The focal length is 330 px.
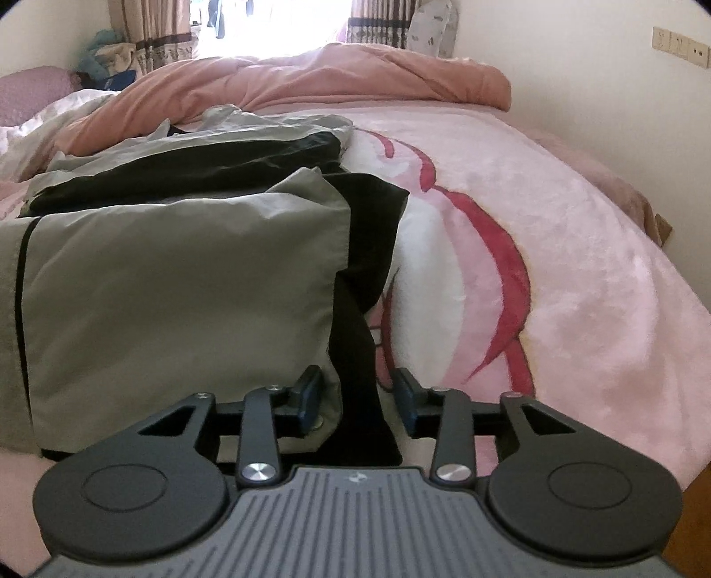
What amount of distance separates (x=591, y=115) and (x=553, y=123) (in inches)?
9.35

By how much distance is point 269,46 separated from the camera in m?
2.197

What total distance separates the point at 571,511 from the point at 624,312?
25.6cm

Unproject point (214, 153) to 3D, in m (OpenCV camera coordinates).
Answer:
(-0.142, -0.149, 0.292)

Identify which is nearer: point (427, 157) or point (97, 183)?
point (97, 183)

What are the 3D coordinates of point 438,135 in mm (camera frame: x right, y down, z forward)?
(131, -253, 454)

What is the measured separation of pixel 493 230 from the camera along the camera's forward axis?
274 millimetres

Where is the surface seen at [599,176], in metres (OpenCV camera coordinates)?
(0.432, -0.216, 0.429)

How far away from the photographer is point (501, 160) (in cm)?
39.8

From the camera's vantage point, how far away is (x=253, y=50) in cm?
218.0

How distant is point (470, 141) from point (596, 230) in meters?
0.246

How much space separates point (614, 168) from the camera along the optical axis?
93.1 cm

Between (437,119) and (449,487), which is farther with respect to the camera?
(437,119)

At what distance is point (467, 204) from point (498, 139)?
11.45 inches

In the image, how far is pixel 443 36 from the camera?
5.665ft

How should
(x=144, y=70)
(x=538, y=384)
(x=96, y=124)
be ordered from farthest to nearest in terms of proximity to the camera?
1. (x=144, y=70)
2. (x=96, y=124)
3. (x=538, y=384)

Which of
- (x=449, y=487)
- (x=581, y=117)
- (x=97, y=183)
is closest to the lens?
(x=449, y=487)

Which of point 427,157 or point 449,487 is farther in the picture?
point 427,157

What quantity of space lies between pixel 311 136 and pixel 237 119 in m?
0.193

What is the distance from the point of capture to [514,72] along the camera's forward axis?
1.303 m

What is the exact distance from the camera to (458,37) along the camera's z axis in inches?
65.43

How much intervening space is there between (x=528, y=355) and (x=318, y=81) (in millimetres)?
791

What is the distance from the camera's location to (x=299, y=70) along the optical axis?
0.683 m
